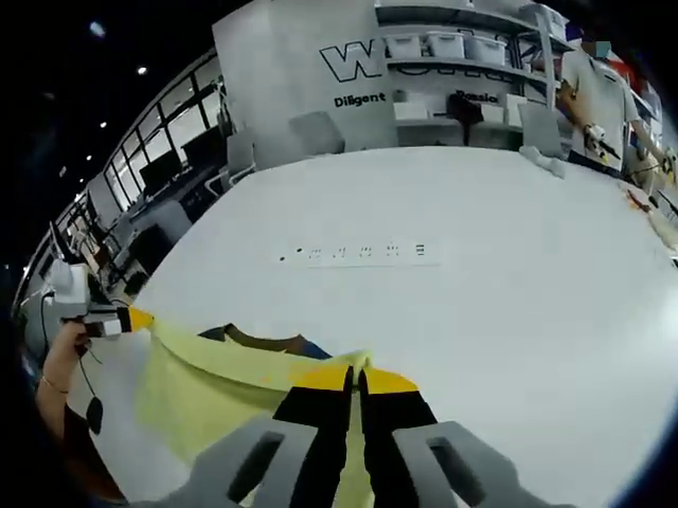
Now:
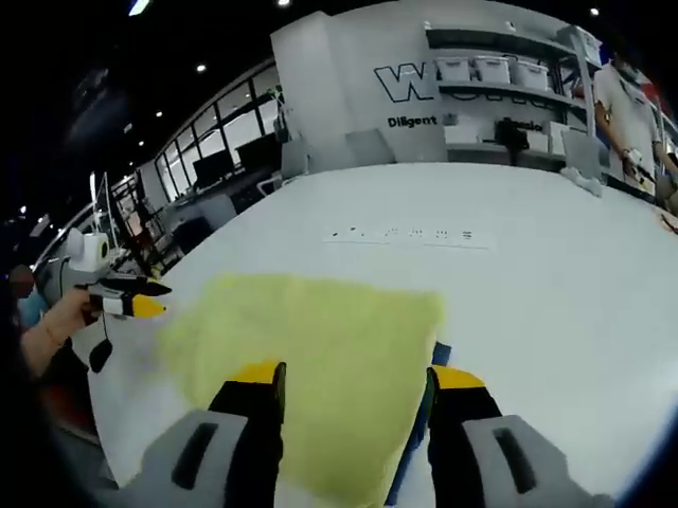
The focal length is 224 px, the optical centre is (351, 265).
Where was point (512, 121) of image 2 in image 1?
[465, 93]
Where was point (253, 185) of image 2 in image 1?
[201, 184]
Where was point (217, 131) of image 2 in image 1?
[162, 131]
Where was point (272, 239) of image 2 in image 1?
[223, 265]
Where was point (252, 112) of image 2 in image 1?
[196, 106]
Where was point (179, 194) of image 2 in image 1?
[131, 202]
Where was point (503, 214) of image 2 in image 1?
[459, 214]
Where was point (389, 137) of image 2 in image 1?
[336, 119]
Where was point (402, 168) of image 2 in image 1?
[350, 159]
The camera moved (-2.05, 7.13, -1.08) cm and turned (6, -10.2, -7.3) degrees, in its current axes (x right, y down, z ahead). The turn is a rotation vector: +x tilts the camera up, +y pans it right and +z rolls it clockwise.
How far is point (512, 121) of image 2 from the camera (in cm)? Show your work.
In image 1: (465, 93)
Lens distortion: too large to triangulate
Depth by eye ≈ 149.9 cm
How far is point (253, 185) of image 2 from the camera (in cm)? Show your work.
In image 1: (201, 184)
Lens distortion: too large to triangulate
Depth by eye ≈ 199.7 cm
